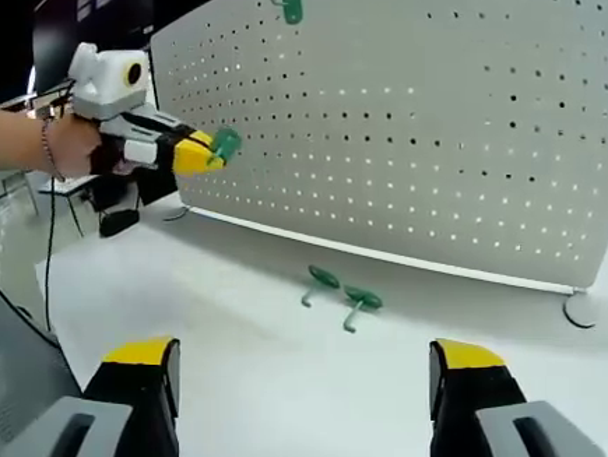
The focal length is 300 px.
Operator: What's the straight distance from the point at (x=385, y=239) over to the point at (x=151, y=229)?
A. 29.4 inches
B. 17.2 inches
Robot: B. 17.2 inches
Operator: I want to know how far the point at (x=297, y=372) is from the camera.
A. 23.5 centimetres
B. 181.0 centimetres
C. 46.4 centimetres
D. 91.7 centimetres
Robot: A. 23.5 centimetres
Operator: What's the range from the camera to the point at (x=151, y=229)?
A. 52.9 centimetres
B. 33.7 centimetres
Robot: A. 52.9 centimetres
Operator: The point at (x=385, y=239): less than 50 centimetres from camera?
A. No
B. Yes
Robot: B. Yes
